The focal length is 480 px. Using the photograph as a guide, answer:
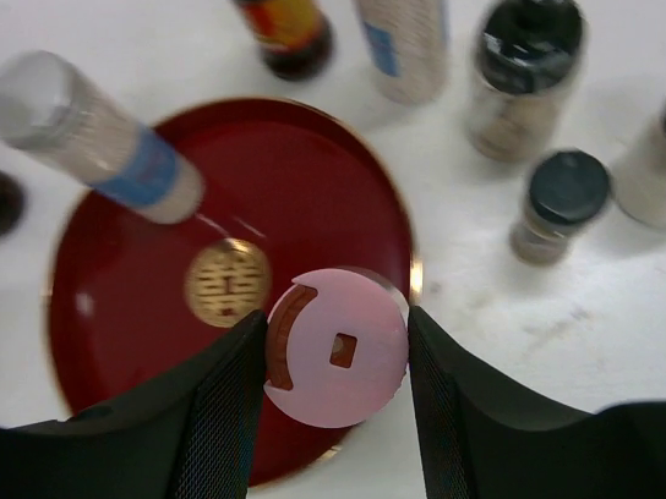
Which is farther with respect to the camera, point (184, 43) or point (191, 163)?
point (184, 43)

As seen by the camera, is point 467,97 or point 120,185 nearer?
point 120,185

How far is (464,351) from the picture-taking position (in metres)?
0.105

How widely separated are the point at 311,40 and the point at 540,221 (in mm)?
234

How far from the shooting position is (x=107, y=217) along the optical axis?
42.6cm

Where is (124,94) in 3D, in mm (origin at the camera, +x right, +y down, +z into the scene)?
(-198, -147, 465)

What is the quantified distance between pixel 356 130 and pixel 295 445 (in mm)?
246

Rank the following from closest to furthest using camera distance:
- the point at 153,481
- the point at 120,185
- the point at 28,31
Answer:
the point at 153,481 → the point at 120,185 → the point at 28,31

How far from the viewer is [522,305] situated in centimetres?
32.7

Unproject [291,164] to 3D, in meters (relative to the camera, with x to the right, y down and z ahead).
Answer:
(-0.033, -0.069, 0.396)

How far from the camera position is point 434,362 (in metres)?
0.099

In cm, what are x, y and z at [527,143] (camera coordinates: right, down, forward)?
(13.3, -7.3, 32.6)

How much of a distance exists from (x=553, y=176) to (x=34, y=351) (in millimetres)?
426

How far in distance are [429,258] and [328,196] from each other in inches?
3.65

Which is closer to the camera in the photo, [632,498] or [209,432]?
[632,498]

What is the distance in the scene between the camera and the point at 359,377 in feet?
0.457

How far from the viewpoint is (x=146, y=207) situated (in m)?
0.371

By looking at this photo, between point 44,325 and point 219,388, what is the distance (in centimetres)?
36.0

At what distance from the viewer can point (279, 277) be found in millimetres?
374

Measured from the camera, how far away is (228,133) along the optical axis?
419 millimetres

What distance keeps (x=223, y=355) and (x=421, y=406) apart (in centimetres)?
4.8

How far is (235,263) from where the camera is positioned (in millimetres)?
386

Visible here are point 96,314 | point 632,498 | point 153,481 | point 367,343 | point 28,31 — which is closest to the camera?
point 632,498
